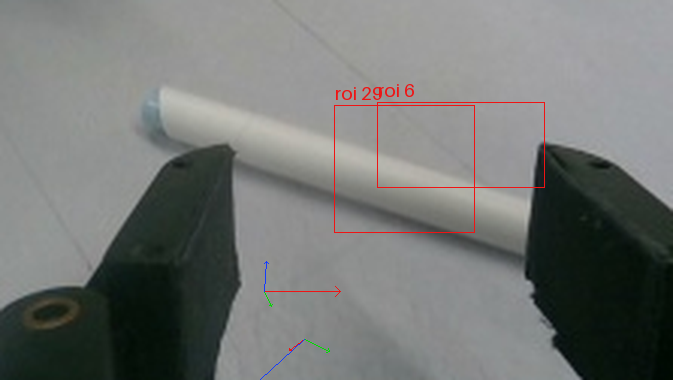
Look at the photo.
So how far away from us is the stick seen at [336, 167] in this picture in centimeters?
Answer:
about 16.1 centimetres
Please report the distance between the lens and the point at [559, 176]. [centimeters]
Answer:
about 9.1 centimetres
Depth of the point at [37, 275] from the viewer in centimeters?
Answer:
about 15.1 centimetres
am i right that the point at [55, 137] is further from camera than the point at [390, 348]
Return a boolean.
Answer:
true
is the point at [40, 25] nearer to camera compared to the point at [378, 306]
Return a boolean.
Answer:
false
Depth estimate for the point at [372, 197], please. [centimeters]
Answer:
about 16.1 centimetres
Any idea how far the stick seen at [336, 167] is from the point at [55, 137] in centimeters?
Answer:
about 7.7 centimetres
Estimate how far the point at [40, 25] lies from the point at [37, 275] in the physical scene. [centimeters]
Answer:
about 9.0 centimetres
